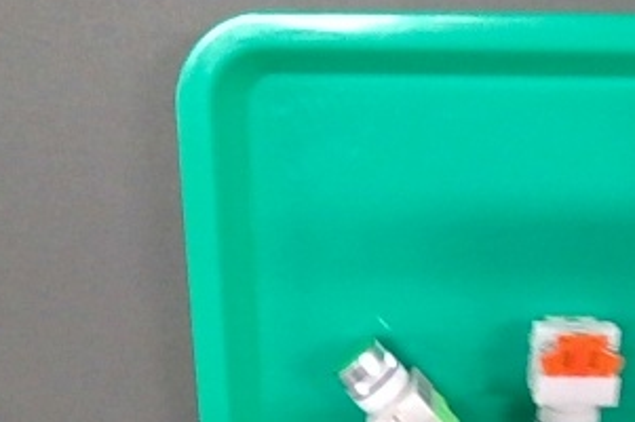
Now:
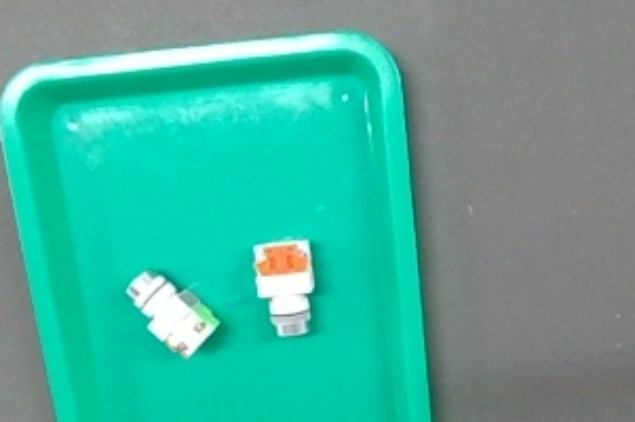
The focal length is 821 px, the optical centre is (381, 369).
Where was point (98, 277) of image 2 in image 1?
[285, 333]
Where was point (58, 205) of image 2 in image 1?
[244, 228]
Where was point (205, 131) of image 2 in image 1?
[485, 141]
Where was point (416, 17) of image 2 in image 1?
out of view
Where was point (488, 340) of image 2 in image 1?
out of view
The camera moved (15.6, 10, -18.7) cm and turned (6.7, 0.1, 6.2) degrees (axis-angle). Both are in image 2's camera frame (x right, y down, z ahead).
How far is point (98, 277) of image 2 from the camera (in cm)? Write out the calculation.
Match in image 1: (285, 333)
Lens distortion: small
Corrected for the turn = (285, 333) rotated by (-6.7, -0.1, -6.2) degrees = (285, 440)
Disparity in x = 285 − 98 = 187 px
Pixels from centre = 285 − 381 = -96 px
Depth = (focal length × move right − pixels from centre × move ahead) ÷ disparity = (821 × 15.6 − (-96) × (-18.7)) ÷ 187 = (12807.6 − 1795.2) ÷ 187 = 11012.4 ÷ 187 = 58.9 cm
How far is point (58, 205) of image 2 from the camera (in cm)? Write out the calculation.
Match in image 1: (244, 228)
Lens distortion: small
Corrected for the turn = (244, 228) rotated by (-6.7, -0.1, -6.2) degrees = (235, 341)
Disparity in x = 235 − 58 = 177 px
Pixels from centre = 235 − 381 = -146 px
Depth = (focal length × move right − pixels from centre × move ahead) ÷ disparity = (821 × 15.6 − (-146) × (-18.7)) ÷ 177 = (12807.6 − 2730.2) ÷ 177 = 10077.4 ÷ 177 = 56.9 cm
